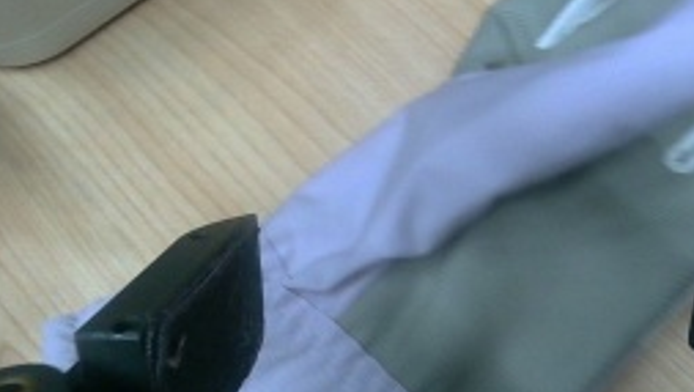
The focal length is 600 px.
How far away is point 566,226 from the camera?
15.5 centimetres

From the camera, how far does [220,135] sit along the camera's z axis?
221 mm

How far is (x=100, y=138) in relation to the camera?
22.9cm

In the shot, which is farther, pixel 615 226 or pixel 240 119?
pixel 240 119

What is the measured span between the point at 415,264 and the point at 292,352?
38mm

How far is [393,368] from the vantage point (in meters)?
0.140

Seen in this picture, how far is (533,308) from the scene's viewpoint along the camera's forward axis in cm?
14.6

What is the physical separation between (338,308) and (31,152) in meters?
0.145

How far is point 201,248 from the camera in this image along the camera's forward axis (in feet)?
0.290

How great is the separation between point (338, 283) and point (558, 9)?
0.119 meters

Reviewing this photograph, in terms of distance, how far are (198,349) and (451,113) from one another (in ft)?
0.338

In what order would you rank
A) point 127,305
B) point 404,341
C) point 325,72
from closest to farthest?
point 127,305 < point 404,341 < point 325,72

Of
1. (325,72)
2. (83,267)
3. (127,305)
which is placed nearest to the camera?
(127,305)

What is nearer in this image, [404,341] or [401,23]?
[404,341]

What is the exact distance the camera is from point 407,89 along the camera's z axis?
8.55 inches

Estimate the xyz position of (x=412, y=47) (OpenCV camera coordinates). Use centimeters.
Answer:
(2.5, -5.5, 22.5)

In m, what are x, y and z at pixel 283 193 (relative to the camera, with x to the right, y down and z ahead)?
(-0.021, -0.001, 0.207)

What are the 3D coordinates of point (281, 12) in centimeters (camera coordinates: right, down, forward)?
(-2.5, -7.2, 24.3)

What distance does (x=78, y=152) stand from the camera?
0.227 meters

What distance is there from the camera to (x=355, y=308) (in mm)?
149
